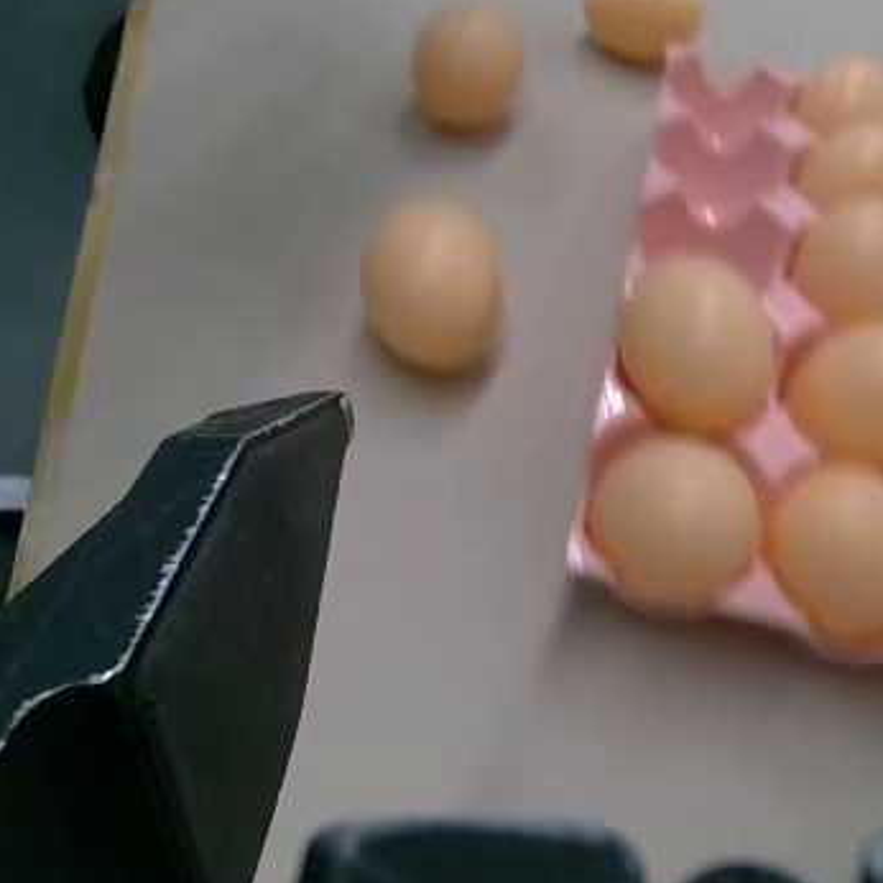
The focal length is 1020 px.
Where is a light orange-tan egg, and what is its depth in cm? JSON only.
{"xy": [697, 333], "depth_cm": 25.5}
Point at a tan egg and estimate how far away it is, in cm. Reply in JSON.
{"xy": [669, 506], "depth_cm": 22.8}
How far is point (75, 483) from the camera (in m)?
0.242
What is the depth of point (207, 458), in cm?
7.2
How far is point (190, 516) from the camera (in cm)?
6.7
